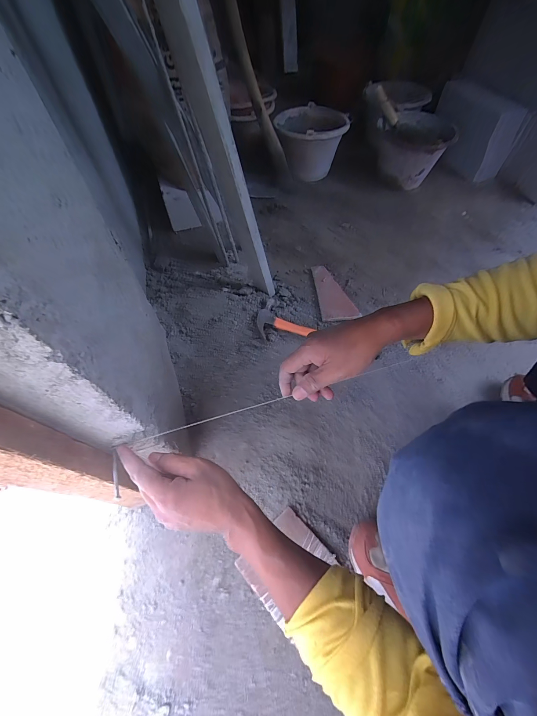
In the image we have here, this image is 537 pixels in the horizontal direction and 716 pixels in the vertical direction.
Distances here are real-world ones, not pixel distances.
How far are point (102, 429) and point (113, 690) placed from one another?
39.5 cm

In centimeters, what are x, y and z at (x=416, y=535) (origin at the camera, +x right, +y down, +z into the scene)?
(7.5, 8.9, 14.3)

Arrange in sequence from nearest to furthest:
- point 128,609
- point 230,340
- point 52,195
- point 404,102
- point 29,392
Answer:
point 29,392 → point 52,195 → point 128,609 → point 230,340 → point 404,102

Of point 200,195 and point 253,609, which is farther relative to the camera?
point 200,195

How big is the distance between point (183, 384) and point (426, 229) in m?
0.86

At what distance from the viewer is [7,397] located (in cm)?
21.8

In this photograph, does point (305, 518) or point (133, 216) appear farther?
point (133, 216)

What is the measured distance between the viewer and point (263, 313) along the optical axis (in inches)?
26.03

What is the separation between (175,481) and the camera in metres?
0.32

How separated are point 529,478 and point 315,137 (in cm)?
106.4

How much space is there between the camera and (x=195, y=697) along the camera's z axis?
38.9cm

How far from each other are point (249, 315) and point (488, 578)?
0.60 meters

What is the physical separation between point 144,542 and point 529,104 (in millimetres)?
1573

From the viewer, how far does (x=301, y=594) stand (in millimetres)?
284

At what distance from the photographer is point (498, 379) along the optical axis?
0.63 meters

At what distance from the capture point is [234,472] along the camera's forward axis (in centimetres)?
53.5

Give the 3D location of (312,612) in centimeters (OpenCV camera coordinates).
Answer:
(4.2, 24.4, 27.3)

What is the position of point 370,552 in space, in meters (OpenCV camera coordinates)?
(0.152, 0.289, 0.423)

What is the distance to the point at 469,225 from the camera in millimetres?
913

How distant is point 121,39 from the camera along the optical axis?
39.6 centimetres

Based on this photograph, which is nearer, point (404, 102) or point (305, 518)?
point (305, 518)

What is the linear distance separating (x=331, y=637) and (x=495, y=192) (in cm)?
135.0

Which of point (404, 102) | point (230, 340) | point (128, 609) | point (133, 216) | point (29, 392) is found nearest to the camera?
point (29, 392)
